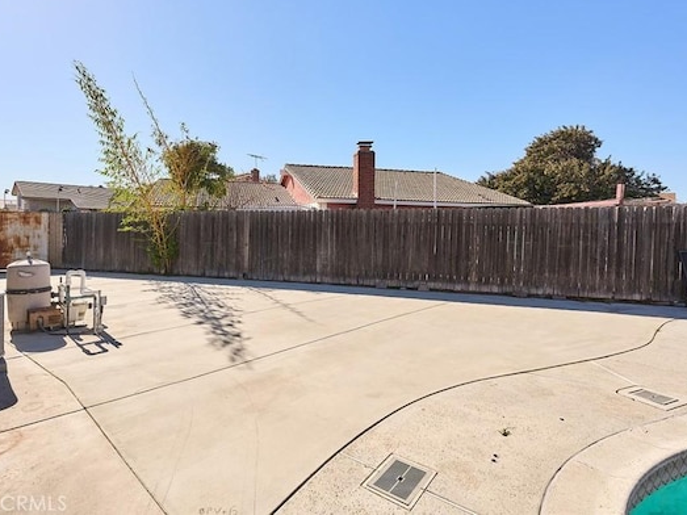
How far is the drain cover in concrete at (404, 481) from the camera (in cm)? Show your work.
Opposite edges: (376, 469), (423, 492)
Actual size ≈ 28.9 cm
Size in the image = √((423 − 376)² + (492 − 469)²) = 52 px
Focal length ≈ 380 px
Distance = focal length × actual size ÷ size in the image = 380 × 28.9 ÷ 52 = 211.2 cm
